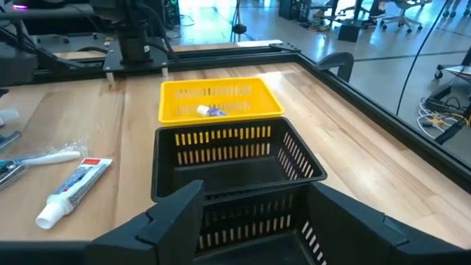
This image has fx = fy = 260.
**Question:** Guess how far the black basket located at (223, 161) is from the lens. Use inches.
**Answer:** 12.8 inches.

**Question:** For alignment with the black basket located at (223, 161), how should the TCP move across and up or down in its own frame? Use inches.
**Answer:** Left 1.1 inches and down 3.0 inches.

